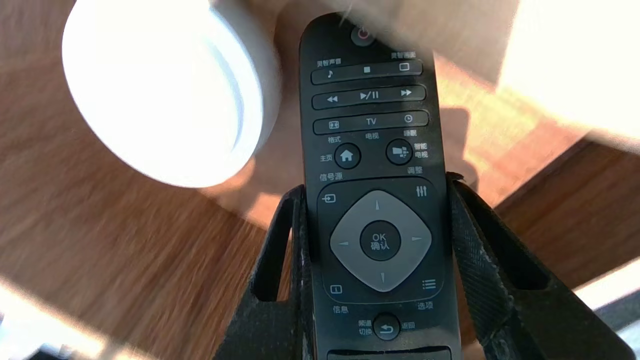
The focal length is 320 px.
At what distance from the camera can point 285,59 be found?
0.151 metres

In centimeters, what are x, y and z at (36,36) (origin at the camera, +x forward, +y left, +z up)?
(14.2, 12.8, 6.4)

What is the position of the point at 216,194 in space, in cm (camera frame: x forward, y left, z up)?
(20.4, 6.8, -0.8)

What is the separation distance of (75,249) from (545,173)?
22.0cm

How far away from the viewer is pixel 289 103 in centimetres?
16.3

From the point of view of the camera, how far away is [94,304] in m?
0.138

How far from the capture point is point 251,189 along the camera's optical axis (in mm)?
198

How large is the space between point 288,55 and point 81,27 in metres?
0.079

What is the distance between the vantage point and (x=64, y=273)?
13.5 centimetres

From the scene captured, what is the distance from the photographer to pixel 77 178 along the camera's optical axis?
0.156 m

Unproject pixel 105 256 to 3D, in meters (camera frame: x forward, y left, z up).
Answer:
(0.150, 0.102, -0.035)

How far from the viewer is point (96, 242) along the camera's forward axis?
0.494ft

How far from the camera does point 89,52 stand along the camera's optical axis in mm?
118

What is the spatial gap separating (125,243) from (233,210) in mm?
65

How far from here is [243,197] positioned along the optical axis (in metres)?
0.202
